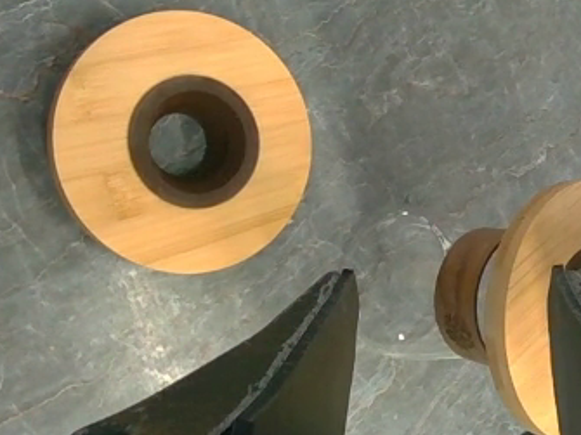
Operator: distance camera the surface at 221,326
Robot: Looks like 39.8 centimeters.
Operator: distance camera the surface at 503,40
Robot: Looks like 48.5 centimeters.
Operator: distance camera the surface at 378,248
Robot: Looks like 44.3 centimeters.
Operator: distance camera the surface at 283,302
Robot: Looks like 41.4 centimeters.
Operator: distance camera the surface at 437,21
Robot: Looks like 45.8 centimeters.
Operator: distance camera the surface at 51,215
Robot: Looks like 35.8 centimeters.
